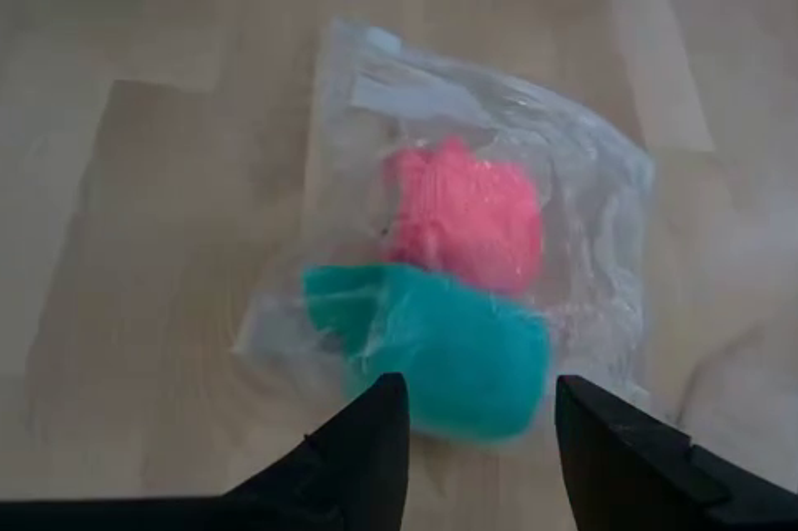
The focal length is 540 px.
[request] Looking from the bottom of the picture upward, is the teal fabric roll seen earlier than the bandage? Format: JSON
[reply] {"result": "yes"}
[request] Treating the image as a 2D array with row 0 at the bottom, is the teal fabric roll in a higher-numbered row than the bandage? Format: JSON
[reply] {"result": "no"}
